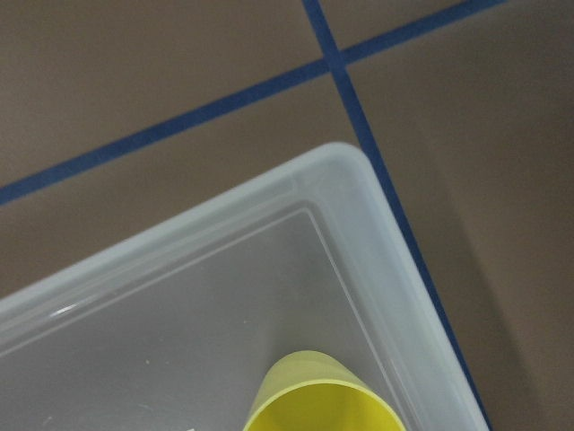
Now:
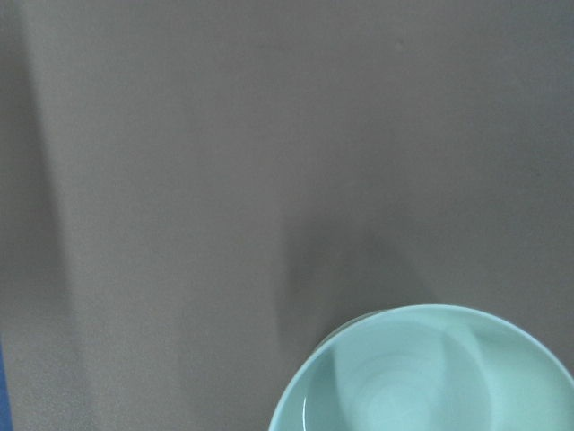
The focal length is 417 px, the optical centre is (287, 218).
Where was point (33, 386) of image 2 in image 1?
out of view
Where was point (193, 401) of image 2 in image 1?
out of view
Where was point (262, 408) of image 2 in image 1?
out of view
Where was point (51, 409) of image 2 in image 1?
out of view
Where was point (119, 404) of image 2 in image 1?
out of view
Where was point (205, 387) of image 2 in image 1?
out of view
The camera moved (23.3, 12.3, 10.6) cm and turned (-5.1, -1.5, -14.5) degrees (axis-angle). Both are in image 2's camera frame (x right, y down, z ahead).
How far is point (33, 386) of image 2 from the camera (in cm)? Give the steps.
Same point in image 1: out of view, so can't triangulate
Estimated depth: about 19.3 cm
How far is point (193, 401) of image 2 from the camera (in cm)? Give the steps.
Same point in image 1: out of view, so can't triangulate
Estimated depth: about 19.3 cm
